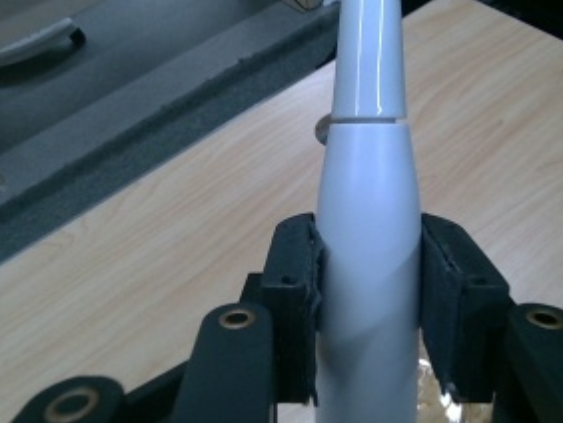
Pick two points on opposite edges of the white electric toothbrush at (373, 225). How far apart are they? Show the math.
Physical size ≈ 2.2 cm
Edges: (318, 225), (420, 226)
Apparent size = √((420 − 318)² + (226 − 225)²) = 102 px
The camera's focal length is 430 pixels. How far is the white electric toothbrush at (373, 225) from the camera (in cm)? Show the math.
Depth = focal length × physical size / apparent size = 430 × 2.2 / 102 = 9.3 cm
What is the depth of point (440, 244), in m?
0.090
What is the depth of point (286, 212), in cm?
36.7
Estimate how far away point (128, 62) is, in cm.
154.9
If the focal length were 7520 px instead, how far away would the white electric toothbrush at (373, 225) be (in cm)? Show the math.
Depth = focal length × physical size / apparent size = 7520 × 2.2 / 102 = 162.2 cm
